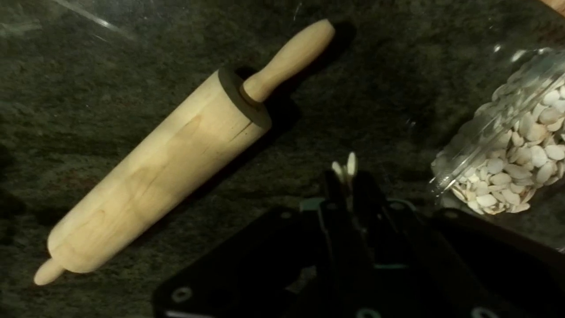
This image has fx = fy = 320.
For someone standing across from the camera and looking straight back at it, is the handle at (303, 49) to the right or left of the rolling pin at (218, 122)? Return JSON.
=> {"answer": "left"}
Plotting raw top-origin pixel (x, y) centers on a standard y-up chart, which point sits nearer the chart's top, the rolling pin or the handle? Return JSON.
=> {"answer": "the rolling pin"}
If the handle were pushed directly away from the rolling pin, would it move to the right or left in the image? Return JSON.
=> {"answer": "right"}
